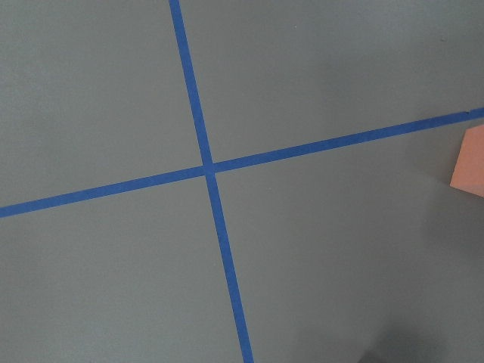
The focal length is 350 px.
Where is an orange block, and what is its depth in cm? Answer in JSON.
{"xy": [470, 160], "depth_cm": 33.1}
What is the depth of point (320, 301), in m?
0.351
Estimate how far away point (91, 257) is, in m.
0.349
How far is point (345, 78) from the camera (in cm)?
35.3
